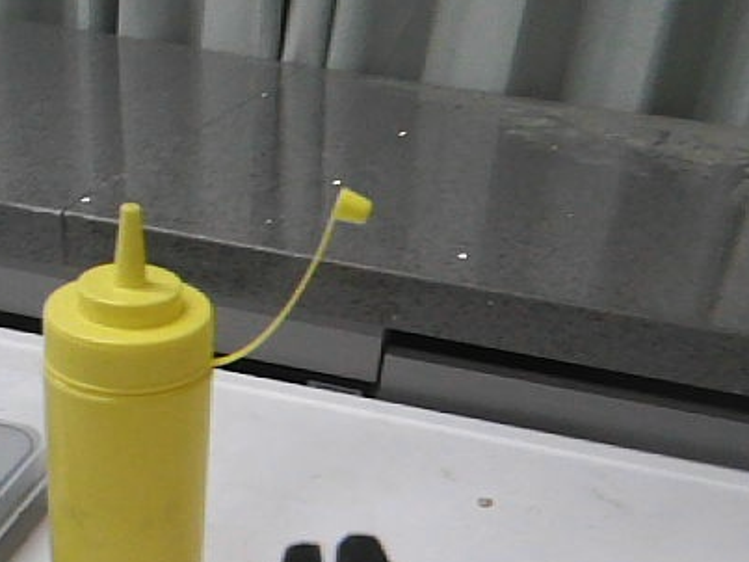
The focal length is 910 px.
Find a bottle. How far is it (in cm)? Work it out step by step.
Location: (127, 330)
Edge pixels: (49, 442), (207, 442)
Size in pixels = 207 - 49 = 158 px
Physical size ≈ 5.9 cm
Distance from the camera = focal length · physical size / size in pixels = 910 · 5.9 / 158 = 34.0 cm
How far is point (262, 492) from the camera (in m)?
0.519
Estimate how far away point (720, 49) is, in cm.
107.0
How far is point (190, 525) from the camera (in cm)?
36.9
